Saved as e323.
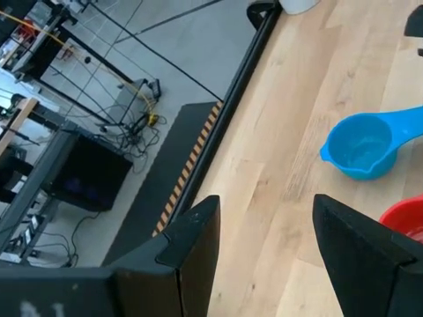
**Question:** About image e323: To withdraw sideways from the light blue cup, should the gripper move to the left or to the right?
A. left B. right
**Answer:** A

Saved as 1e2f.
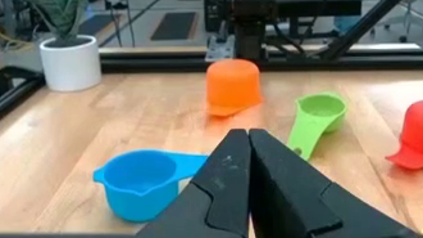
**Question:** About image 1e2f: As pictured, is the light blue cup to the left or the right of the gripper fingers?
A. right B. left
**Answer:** B

